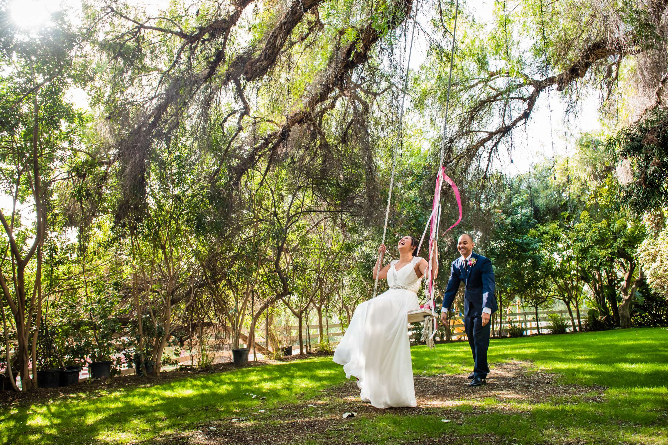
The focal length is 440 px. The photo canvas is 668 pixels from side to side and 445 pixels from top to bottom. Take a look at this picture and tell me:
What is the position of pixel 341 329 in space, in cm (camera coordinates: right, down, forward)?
(23, 327, 1348)

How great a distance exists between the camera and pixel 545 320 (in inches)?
705

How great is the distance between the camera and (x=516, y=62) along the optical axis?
235 inches

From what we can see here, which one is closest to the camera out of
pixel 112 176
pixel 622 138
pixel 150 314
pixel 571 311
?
pixel 622 138

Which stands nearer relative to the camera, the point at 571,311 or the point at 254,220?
the point at 254,220

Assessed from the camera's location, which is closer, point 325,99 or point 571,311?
point 325,99

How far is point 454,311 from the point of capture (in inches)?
568

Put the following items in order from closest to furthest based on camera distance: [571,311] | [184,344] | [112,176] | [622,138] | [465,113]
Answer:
1. [622,138]
2. [112,176]
3. [465,113]
4. [184,344]
5. [571,311]

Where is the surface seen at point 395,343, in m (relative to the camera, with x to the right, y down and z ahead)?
(0.53, 1.03, 3.75)

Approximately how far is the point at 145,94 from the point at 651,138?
582 cm

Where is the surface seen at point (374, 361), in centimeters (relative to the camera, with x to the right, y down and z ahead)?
(35, 119, 377)

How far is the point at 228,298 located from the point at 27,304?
12.1ft

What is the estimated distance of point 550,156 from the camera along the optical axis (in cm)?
638

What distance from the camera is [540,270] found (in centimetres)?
1473

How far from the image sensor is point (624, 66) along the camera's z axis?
20.7ft

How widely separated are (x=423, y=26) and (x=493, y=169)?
123 inches

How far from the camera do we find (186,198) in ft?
22.9

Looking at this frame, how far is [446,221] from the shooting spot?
7910 mm

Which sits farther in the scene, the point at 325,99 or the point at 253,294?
the point at 253,294

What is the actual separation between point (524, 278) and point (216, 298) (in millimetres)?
10510

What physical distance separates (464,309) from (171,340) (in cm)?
633

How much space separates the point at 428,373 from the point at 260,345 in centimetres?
905

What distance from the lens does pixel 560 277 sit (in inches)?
605
